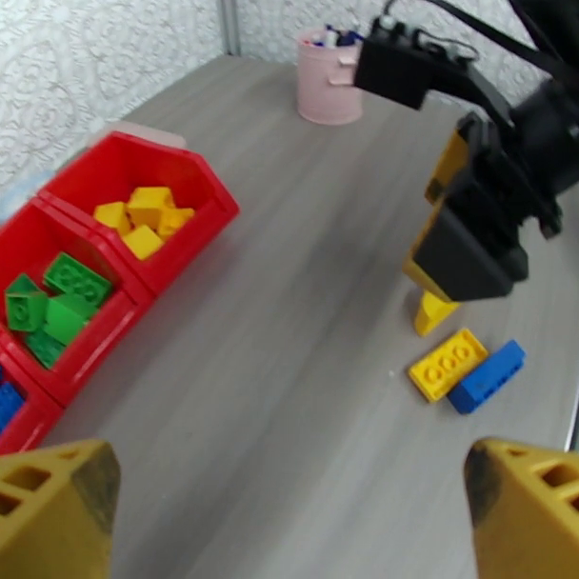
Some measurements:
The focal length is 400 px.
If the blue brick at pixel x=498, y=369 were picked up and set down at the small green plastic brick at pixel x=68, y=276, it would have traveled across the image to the left.
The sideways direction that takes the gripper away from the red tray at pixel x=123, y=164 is right.
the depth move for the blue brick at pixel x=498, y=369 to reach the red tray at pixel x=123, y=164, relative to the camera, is farther
